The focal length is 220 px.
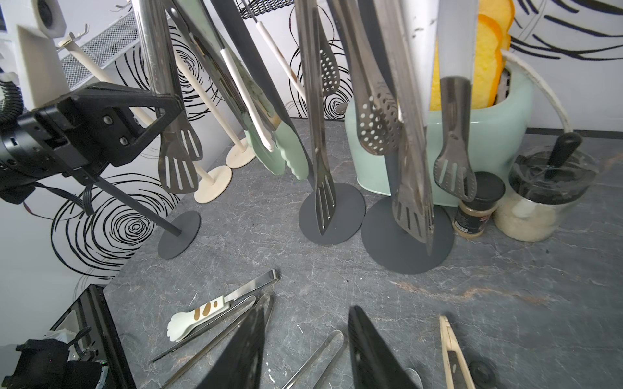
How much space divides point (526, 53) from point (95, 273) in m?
1.103

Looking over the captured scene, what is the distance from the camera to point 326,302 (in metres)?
0.355

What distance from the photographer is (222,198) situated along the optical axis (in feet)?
2.074

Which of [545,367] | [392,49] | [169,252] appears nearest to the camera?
[392,49]

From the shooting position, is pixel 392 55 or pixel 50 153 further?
pixel 50 153

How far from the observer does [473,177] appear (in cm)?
20.4

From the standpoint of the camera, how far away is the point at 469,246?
320mm

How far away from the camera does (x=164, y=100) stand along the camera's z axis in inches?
8.40

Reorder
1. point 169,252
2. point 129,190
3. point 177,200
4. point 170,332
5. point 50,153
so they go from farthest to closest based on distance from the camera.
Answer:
point 177,200
point 129,190
point 169,252
point 170,332
point 50,153

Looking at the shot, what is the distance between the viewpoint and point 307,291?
14.90 inches

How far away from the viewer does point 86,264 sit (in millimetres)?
628

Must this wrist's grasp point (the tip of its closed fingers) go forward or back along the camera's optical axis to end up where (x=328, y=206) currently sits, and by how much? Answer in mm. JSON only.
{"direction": "forward", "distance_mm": 123}

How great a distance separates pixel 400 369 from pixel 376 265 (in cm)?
31.5

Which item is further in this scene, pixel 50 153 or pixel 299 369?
pixel 299 369

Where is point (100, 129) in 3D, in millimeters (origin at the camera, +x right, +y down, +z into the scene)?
(-193, -57, 205)

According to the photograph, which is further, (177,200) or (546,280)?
(177,200)

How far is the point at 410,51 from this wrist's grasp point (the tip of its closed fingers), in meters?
0.128

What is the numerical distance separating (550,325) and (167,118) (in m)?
0.467

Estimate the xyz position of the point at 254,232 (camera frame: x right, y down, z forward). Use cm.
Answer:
(-11.7, 8.5, 50.3)

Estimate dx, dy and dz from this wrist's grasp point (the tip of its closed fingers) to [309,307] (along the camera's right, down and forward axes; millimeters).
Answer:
(7, 126, 267)

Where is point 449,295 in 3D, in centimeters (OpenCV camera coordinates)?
(19.8, 13.0, 29.7)

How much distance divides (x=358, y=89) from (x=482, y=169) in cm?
23.0

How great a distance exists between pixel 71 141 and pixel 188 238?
17.26 inches

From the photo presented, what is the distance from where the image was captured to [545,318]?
25.0 cm

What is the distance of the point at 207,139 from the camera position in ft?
2.659

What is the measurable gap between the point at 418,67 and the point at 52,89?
0.950ft

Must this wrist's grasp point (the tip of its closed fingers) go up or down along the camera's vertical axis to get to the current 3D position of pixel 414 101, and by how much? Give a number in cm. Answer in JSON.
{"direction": "up", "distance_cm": 9.7}
